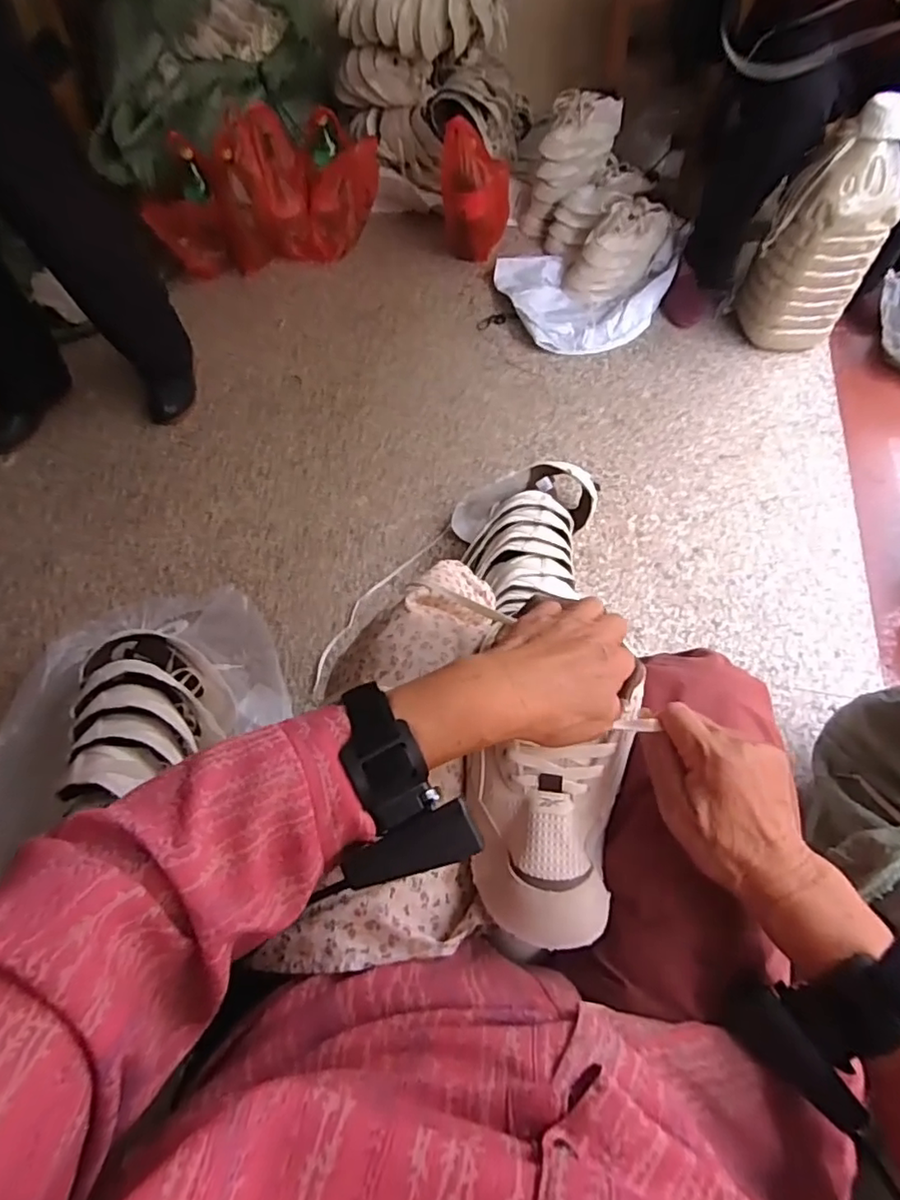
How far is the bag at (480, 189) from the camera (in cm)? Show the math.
Opposite edges: (464, 117), (464, 261)
Physical size ≈ 33.6 cm
Apparent size = 261 - 117 = 144 px
Focal length ≈ 590 px
Distance = focal length * physical size / apparent size = 590 * 33.6 / 144 = 137.7 cm
